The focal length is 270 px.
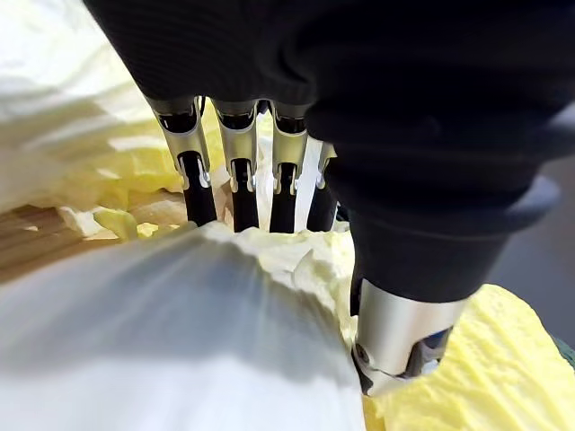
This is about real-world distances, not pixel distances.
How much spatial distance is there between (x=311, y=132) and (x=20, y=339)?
12.6 cm

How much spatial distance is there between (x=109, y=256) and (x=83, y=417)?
2.42 inches

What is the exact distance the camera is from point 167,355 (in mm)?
98

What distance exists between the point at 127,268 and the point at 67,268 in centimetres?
2.4

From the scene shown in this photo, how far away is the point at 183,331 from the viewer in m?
0.101

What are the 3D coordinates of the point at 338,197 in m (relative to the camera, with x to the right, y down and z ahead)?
(0.010, -0.006, 0.064)

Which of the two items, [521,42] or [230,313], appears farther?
[230,313]

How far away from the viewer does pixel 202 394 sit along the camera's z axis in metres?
0.090

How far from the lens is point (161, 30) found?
2.30 inches

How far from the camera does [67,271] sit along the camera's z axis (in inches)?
4.58

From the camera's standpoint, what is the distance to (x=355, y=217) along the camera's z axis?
0.215ft

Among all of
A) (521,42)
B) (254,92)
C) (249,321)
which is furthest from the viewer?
(249,321)

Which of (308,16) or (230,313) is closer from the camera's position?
(308,16)

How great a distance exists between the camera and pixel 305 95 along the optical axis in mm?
67

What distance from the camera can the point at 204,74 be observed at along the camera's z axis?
70mm

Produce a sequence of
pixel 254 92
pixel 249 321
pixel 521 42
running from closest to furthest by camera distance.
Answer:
1. pixel 521 42
2. pixel 254 92
3. pixel 249 321

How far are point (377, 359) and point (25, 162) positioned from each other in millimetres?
161

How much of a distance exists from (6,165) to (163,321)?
0.094 m

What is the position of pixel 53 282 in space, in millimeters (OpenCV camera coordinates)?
(-101, 24, 113)

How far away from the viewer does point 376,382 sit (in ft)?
0.271

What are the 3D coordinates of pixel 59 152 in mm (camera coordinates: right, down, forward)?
(-109, -33, 126)

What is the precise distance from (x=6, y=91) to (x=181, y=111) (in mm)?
69

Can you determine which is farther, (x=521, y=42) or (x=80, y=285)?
(x=80, y=285)
